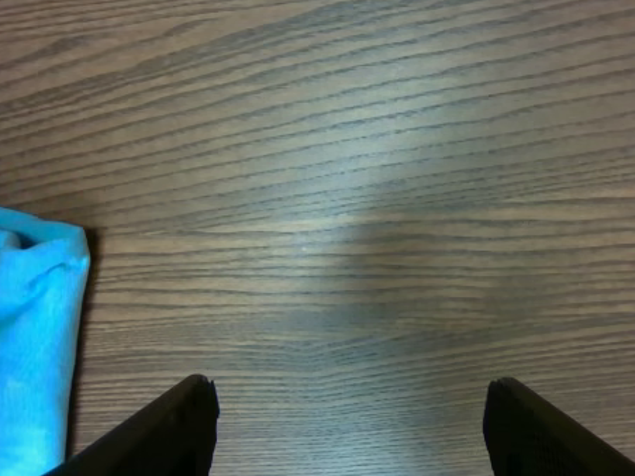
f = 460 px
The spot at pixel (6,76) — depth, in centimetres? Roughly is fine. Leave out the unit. 28
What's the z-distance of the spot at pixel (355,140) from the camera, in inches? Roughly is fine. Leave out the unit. 10
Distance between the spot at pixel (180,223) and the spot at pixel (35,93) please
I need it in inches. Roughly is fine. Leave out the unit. 5
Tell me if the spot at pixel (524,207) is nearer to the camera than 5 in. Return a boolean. False
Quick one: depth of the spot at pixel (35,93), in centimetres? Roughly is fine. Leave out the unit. 28
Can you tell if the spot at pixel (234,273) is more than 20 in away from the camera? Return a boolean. False
